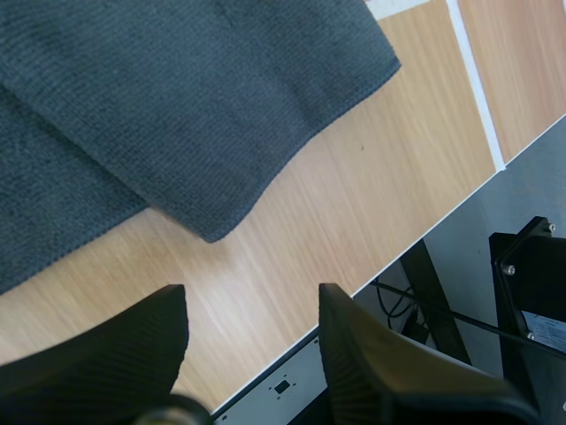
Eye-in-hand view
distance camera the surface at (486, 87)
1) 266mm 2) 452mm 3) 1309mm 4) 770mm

1)

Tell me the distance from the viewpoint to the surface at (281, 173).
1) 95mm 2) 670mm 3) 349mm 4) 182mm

4)

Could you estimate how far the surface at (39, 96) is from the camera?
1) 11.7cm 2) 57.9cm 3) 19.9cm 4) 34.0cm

1)

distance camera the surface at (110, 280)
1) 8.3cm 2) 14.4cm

2)

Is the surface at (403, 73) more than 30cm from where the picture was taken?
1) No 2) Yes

1)

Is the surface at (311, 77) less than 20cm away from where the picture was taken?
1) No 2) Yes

2)

